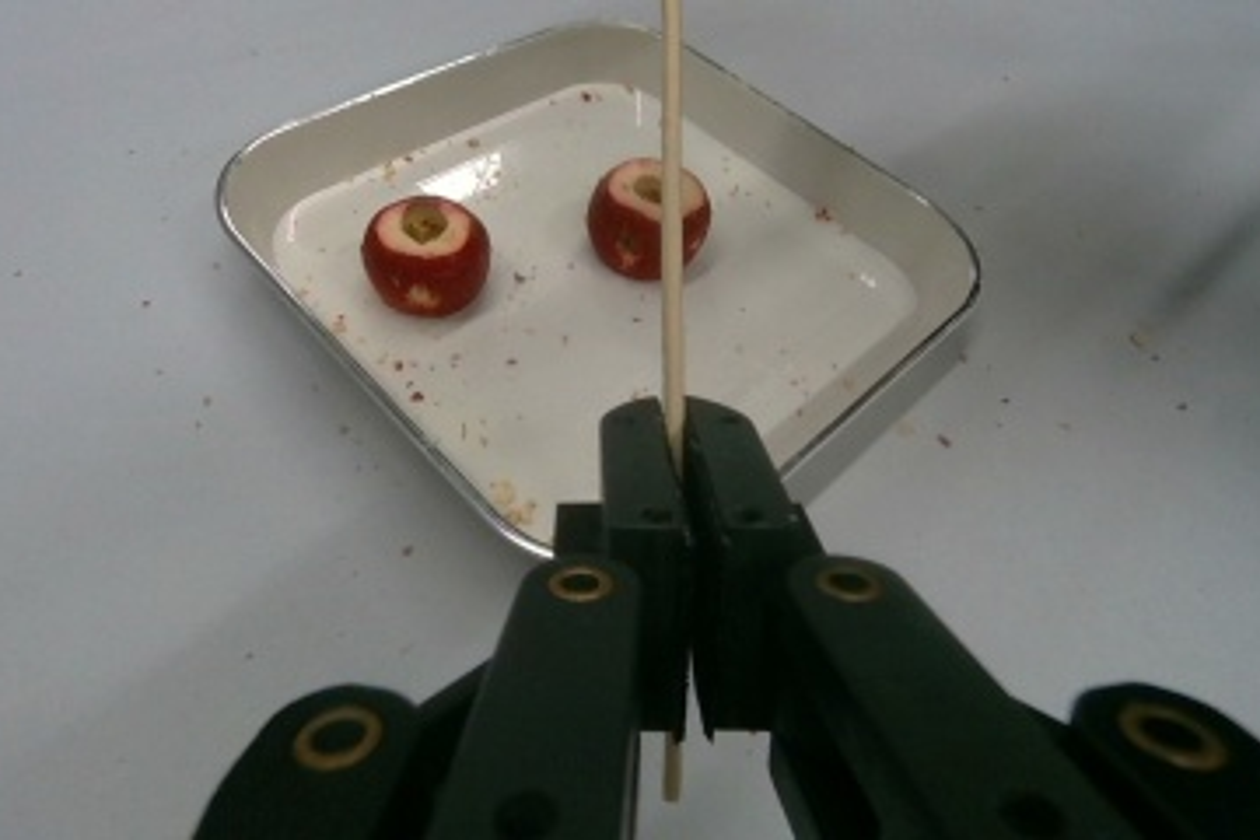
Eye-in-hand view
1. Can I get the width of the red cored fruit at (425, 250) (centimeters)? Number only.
2.8
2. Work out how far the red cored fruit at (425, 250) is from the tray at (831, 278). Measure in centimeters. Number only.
10.9
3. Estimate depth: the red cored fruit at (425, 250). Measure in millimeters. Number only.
169
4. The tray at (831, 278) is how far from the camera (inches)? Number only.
8.1
